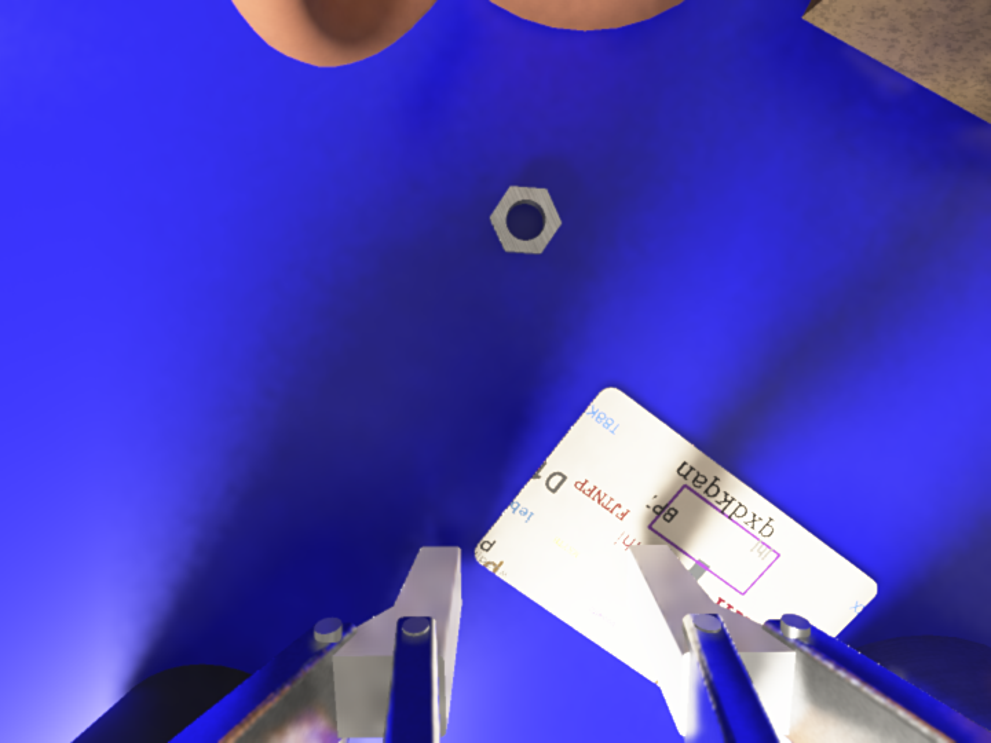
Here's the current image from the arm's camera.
1. Up or down in the image to point at the card?
up
2. Is the nut within a radius of 10cm around the gripper fingertips?
yep
3. Estimate the left/right move needed to align the gripper with the point at 172,476. Round it.
9cm to the left
4. On which side, left or right, of the fingers is the card?
right
5. What direction, left or right, puts the gripper in line with the point at 29,601?
left
6. Find the offset of the point at 95,673 from the fingertip point, expressed in the gripper frame. Round it.
12cm to the left; 3cm down; 1cm forward
